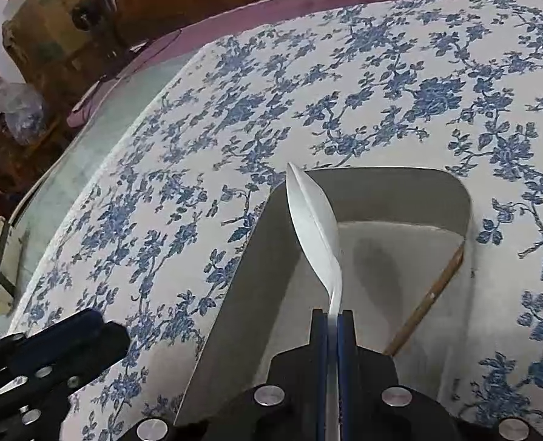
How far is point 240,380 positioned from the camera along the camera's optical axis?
0.691 feet

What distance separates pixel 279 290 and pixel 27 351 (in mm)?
160

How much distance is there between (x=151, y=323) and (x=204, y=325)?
6.1 cm

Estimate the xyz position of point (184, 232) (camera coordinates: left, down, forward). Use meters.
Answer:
(0.083, 0.011, 0.346)

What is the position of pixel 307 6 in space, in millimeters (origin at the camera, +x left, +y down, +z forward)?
(-82, -607, 937)

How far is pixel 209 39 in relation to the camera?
1.134m

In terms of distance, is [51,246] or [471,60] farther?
[51,246]

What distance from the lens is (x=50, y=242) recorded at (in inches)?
19.84

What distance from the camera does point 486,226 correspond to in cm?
20.9

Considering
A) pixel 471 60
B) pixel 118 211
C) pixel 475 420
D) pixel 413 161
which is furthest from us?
pixel 118 211

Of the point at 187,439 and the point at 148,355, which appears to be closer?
the point at 187,439

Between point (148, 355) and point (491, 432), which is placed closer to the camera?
point (491, 432)

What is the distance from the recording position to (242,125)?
414mm

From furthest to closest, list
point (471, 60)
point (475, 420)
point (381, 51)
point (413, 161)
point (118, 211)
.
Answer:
1. point (118, 211)
2. point (381, 51)
3. point (471, 60)
4. point (413, 161)
5. point (475, 420)

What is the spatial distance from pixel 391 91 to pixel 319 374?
31.5 centimetres

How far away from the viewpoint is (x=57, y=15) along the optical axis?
140.0cm

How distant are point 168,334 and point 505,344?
0.778ft

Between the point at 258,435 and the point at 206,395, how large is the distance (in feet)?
0.423

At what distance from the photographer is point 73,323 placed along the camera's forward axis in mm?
161

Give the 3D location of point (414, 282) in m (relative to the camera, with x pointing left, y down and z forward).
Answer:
(-0.084, 0.037, 0.209)

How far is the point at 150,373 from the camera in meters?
0.265

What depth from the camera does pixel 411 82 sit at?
1.091 ft

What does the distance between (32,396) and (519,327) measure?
0.229 m
